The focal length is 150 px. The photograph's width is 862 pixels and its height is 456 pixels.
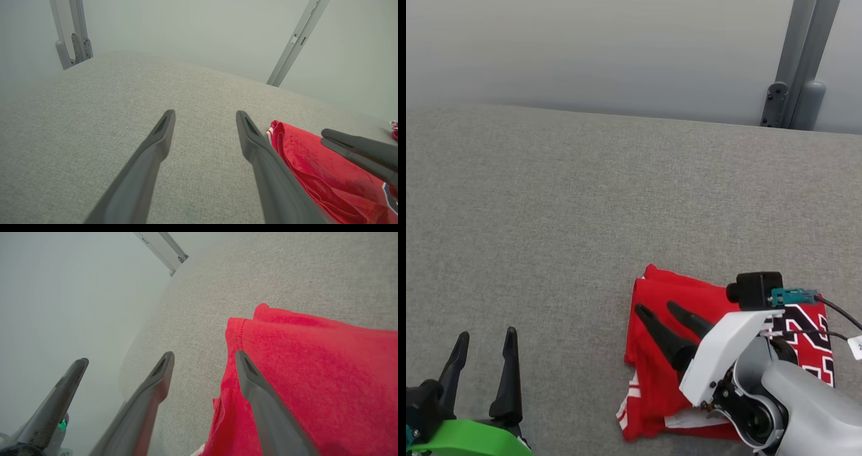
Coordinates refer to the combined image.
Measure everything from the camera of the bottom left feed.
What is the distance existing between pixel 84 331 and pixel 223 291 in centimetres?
47.8

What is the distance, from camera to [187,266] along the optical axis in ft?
1.57

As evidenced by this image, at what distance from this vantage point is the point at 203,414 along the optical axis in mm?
187

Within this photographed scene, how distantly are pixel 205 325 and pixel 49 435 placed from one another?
22.7 cm

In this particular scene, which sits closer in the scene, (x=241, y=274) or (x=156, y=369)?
(x=156, y=369)

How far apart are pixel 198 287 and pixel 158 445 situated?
1.027ft

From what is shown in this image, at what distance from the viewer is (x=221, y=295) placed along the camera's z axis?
0.899 feet

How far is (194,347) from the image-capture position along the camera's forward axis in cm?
25.1

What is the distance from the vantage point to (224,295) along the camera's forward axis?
26.6 centimetres

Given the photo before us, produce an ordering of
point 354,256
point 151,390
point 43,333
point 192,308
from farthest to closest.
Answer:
point 43,333
point 192,308
point 354,256
point 151,390

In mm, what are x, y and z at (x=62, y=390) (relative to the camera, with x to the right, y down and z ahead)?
(-135, 47, 147)

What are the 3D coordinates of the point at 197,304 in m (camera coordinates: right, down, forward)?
(-0.003, -0.079, 0.312)

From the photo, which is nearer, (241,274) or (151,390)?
(151,390)

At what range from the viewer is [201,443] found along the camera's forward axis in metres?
0.17

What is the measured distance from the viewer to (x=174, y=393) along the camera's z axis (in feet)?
0.77

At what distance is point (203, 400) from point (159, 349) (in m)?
0.17

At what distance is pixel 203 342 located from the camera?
0.24 metres
